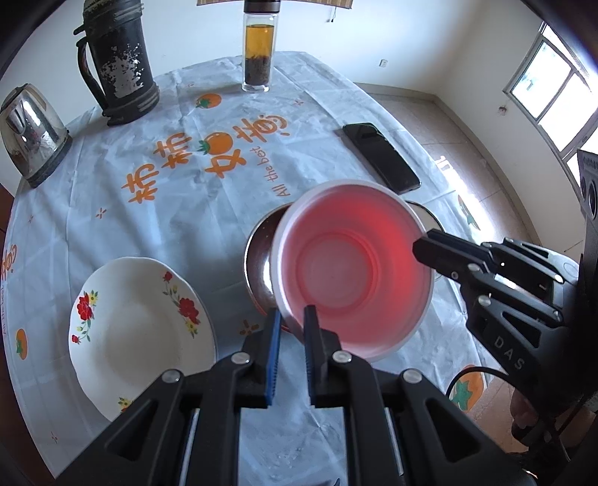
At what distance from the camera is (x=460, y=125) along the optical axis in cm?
206.6

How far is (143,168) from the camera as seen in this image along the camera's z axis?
0.278 metres

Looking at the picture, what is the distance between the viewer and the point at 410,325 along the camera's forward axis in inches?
5.38

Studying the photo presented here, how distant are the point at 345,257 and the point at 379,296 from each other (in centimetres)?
4.1

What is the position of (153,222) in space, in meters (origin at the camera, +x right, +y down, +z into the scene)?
(-0.177, -0.042, 0.248)

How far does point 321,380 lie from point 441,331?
26.6cm

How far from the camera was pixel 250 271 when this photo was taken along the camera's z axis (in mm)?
191

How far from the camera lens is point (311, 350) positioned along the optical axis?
8.3cm

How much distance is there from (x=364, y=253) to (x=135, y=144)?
0.402 m

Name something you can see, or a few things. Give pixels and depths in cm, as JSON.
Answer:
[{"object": "pink plastic bowl", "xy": [353, 271], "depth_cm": 17.7}]

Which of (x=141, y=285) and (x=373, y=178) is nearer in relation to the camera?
(x=141, y=285)

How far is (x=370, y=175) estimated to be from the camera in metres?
0.323

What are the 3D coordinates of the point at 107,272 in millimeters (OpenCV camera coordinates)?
(-193, 17, 180)

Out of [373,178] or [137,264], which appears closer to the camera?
[137,264]

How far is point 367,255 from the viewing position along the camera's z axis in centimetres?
17.7

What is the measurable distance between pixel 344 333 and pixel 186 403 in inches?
4.65

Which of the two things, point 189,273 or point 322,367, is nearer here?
point 322,367

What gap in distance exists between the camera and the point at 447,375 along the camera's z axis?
22.4 cm
